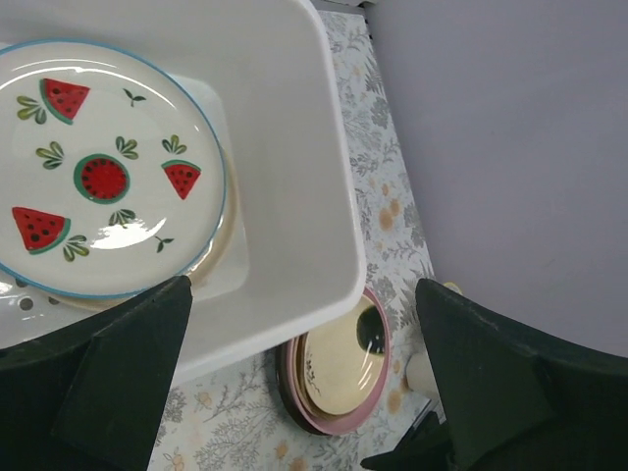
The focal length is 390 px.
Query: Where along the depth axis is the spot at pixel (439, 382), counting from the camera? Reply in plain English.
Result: I'd say 12.6cm.
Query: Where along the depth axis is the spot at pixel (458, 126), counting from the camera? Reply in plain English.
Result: I'd say 69.5cm.
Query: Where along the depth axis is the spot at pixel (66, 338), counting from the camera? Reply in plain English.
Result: I'd say 8.6cm.
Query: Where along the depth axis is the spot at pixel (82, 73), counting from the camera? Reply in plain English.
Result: I'd say 30.9cm.
